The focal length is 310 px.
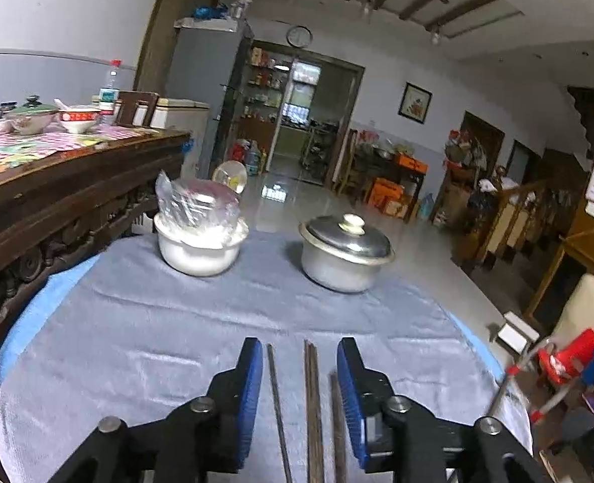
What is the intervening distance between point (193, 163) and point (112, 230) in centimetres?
198.7

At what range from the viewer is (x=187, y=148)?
2.122m

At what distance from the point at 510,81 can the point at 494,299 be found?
4035mm

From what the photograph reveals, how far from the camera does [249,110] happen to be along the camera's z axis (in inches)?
174.34

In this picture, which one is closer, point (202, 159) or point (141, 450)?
point (141, 450)

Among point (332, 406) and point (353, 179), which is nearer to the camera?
point (332, 406)

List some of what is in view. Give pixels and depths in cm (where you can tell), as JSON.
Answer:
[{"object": "dark wooden sideboard", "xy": [11, 218]}, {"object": "grey cloth", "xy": [156, 329], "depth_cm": 39.1}, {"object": "lidded steel pot", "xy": [345, 249], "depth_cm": 59.2}]

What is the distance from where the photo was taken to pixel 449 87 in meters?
4.109

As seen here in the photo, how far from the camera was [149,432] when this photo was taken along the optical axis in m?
0.065

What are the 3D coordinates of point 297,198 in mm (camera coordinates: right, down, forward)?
(0, -511, 3674)

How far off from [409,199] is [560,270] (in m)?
2.660

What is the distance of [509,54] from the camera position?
9.464ft

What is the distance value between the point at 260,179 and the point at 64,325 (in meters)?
3.860

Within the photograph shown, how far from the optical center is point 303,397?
0.356m

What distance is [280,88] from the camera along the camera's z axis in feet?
14.355

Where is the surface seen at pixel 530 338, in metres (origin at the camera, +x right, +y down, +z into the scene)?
(1.524, 0.591, 1.504)

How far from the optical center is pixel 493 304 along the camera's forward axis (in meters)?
2.340

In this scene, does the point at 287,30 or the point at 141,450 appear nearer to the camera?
the point at 141,450
